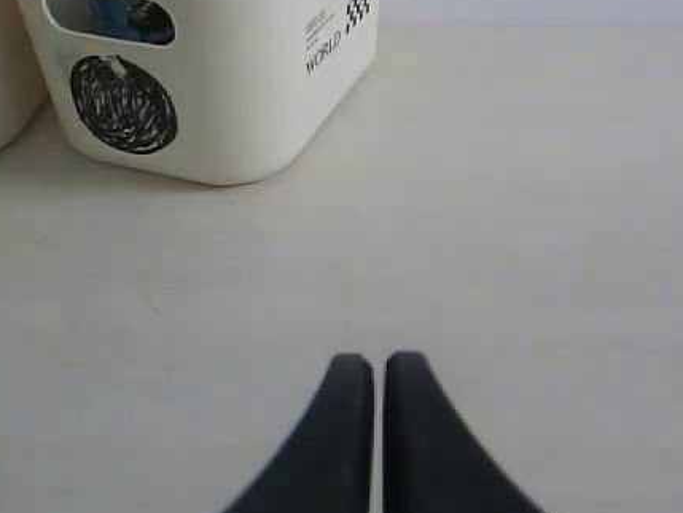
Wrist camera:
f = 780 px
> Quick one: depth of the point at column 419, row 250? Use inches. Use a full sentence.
Seen from the camera, the point at column 419, row 250 lies at a depth of 17 inches.
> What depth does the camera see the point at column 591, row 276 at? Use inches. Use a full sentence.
The point at column 591, row 276 is at a depth of 16 inches.
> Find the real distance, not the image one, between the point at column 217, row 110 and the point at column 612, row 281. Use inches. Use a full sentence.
A straight line from the point at column 217, row 110 to the point at column 612, row 281 would be 9 inches long.
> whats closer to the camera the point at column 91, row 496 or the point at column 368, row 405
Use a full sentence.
Of the point at column 91, row 496 and the point at column 368, row 405, the one in front from the camera's view is the point at column 368, row 405.
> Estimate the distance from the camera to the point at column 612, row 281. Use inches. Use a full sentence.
The depth of the point at column 612, row 281 is 16 inches.
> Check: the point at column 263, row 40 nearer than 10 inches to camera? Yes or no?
No.
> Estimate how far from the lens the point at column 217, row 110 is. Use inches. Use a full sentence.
The point at column 217, row 110 lies at roughly 17 inches from the camera.
